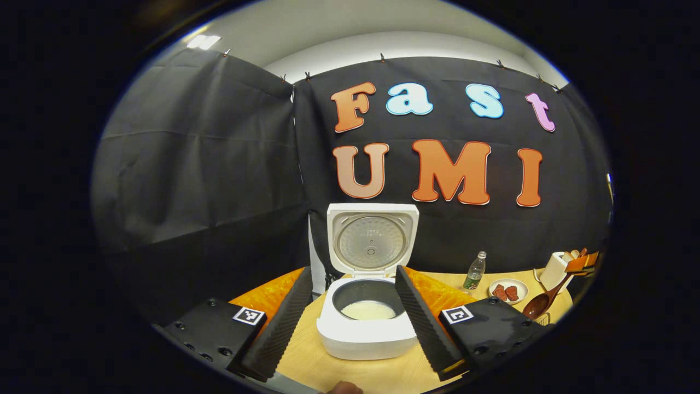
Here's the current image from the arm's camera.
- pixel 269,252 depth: 78 cm
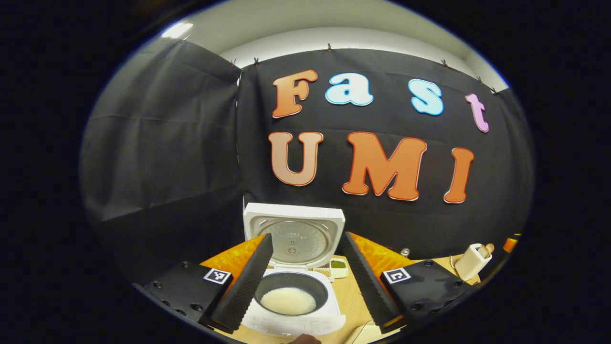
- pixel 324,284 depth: 34 cm
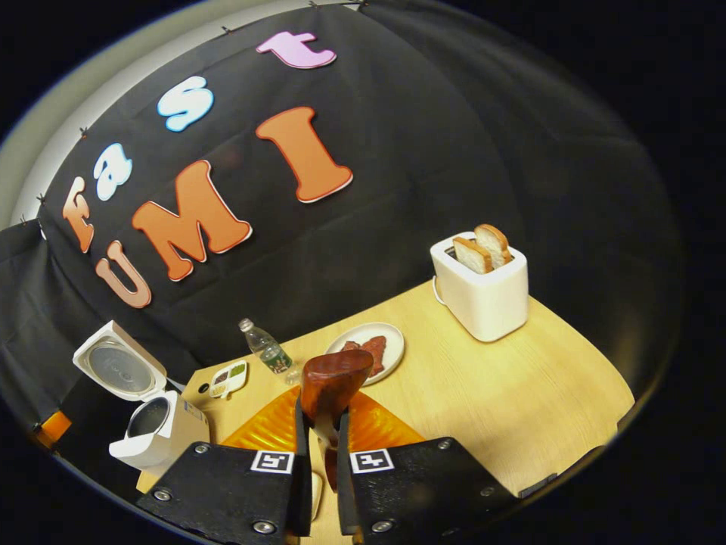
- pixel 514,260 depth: 36 cm
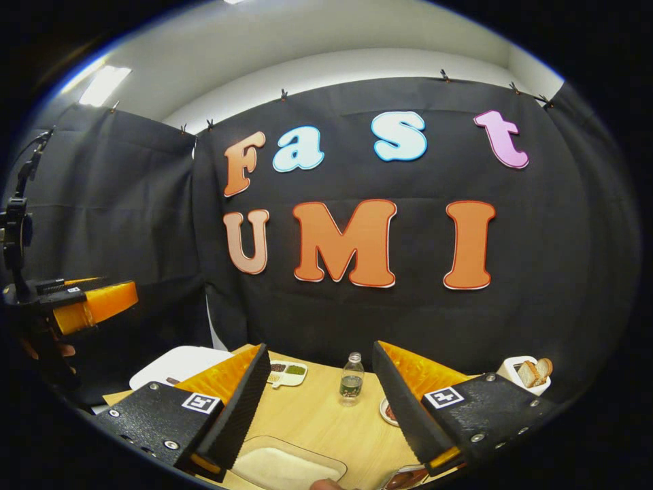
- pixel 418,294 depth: 66 cm
